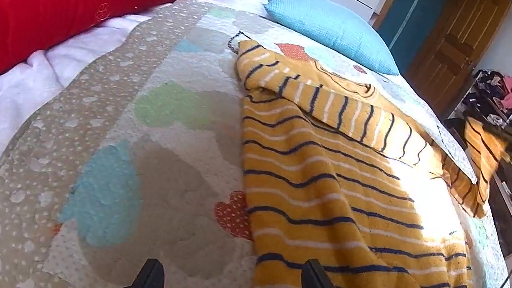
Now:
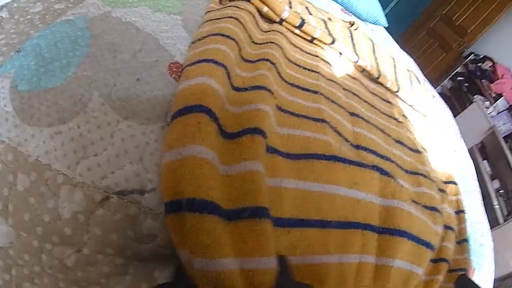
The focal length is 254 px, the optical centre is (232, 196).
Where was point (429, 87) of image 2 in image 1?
[444, 133]
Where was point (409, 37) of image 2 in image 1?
[417, 67]
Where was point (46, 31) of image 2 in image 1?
[93, 166]
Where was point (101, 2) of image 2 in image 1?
[135, 117]
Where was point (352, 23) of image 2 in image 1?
[368, 88]
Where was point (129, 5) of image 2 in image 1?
[163, 122]
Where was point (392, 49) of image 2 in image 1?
[406, 100]
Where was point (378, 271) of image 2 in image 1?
out of view
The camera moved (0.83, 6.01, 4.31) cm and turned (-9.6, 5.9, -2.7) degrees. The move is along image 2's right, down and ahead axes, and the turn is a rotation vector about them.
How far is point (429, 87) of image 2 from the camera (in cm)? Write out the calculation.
Match in image 1: (444, 133)
Lens distortion: too large to triangulate
Estimated depth ≈ 48.8 cm
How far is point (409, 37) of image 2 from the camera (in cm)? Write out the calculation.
Match in image 1: (417, 67)
Lens distortion: too large to triangulate
Estimated depth ≈ 212.0 cm
